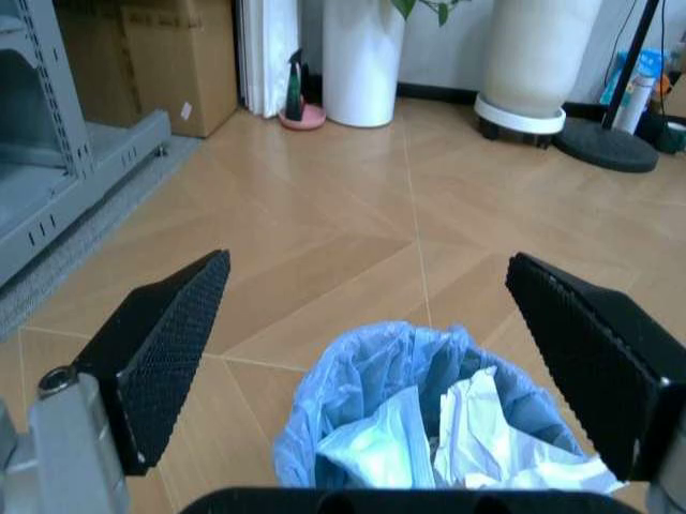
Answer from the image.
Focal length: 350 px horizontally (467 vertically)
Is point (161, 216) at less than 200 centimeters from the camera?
yes
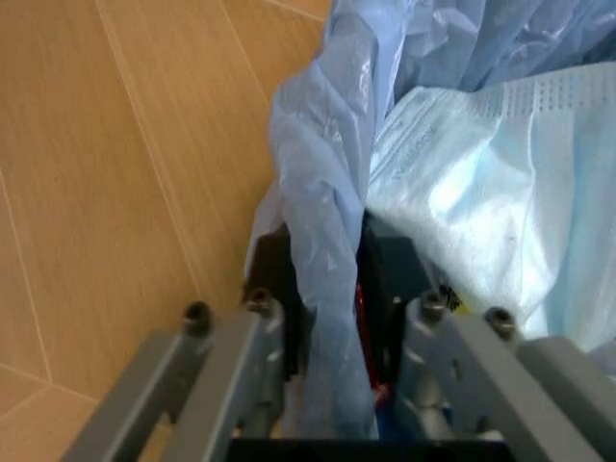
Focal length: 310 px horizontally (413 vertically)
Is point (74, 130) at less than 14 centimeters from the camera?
no
